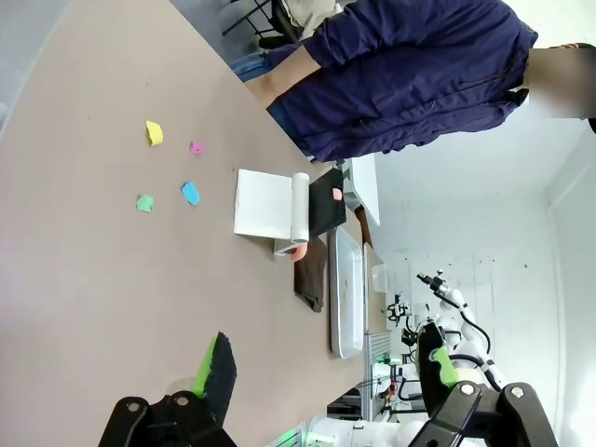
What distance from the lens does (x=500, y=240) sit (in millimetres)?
3435

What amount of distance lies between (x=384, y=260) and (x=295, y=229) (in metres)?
3.791

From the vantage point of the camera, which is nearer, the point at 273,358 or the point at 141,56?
the point at 141,56

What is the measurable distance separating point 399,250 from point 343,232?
328.2 cm

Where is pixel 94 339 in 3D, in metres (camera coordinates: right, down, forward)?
(-0.177, 0.097, 0.246)

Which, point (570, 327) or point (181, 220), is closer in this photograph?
point (181, 220)

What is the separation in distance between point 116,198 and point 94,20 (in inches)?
7.51

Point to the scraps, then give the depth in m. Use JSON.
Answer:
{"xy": [190, 193], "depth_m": 0.395}

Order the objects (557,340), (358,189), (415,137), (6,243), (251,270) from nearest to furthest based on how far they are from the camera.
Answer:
(6,243), (251,270), (415,137), (358,189), (557,340)

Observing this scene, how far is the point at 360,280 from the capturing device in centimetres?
112.3

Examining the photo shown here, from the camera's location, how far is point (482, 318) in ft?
11.007

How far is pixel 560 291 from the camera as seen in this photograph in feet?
9.305

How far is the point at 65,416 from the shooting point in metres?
0.199

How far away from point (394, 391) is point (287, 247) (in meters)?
2.157

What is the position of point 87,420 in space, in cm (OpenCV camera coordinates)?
(-18.2, 16.5, 21.7)

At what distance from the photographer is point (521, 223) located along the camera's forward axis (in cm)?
333.1

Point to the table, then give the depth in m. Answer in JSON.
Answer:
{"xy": [74, 232], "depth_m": 0.244}

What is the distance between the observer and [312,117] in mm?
776

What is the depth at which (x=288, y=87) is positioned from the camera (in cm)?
69.3
